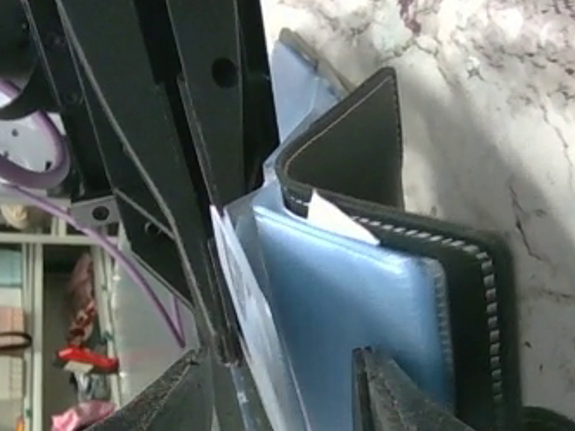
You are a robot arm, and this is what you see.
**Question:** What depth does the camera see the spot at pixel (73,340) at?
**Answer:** About 314.3cm.

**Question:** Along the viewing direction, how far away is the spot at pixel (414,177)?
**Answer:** About 28.0cm.

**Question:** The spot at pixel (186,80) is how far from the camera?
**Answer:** About 20.1cm.

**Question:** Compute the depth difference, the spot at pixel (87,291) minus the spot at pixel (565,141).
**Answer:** About 296.8cm.

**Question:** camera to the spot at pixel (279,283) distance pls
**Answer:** About 17.2cm.

